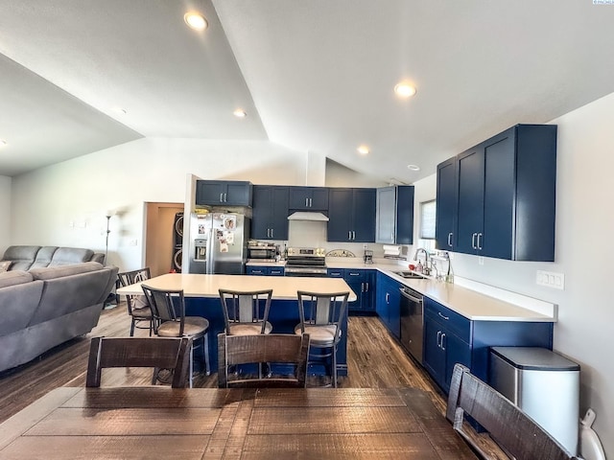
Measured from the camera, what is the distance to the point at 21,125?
4.28 m

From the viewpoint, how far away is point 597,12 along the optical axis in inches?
51.6

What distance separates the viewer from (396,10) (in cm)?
162

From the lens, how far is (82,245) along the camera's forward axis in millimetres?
5730

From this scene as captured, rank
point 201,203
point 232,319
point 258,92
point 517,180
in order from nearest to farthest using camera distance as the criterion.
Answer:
point 517,180 < point 232,319 < point 258,92 < point 201,203

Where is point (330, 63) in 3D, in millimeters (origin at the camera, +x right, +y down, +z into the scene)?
(187, -1327, 2326)

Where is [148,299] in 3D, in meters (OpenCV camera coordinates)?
(-1.30, 0.57, 2.39)

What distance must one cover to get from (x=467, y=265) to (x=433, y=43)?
2.29 metres

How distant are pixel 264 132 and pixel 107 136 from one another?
282 centimetres

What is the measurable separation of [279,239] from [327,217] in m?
0.97

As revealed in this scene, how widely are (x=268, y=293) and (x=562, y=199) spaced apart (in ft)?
7.29

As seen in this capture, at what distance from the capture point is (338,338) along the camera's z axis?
7.69 feet

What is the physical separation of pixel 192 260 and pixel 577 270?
471 centimetres

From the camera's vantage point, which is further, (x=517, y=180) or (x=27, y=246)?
(x=27, y=246)

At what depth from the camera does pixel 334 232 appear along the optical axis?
538cm

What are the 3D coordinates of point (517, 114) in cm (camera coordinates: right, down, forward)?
(154, -85, 214)

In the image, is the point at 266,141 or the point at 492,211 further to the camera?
the point at 266,141

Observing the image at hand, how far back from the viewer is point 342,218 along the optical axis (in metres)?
5.37

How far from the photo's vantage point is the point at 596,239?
1.82 metres

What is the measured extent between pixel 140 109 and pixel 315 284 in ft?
12.2

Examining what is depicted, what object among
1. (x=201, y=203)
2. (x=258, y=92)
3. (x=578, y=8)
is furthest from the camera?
(x=201, y=203)

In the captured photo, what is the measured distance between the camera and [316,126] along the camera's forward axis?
3.89m

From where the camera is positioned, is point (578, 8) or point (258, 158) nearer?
point (578, 8)
